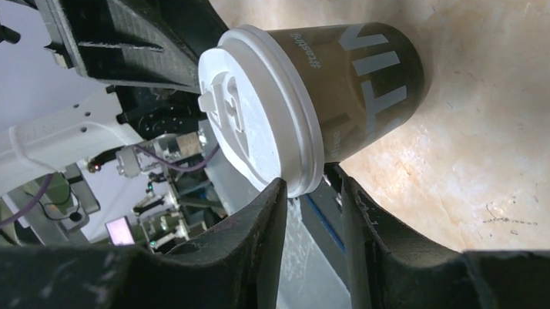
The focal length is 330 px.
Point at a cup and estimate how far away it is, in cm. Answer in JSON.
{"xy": [310, 90], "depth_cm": 14.0}
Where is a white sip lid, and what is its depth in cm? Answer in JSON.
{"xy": [256, 100], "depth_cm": 13.3}
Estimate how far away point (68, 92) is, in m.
0.665
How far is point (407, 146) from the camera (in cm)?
22.8
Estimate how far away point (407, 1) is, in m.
0.188
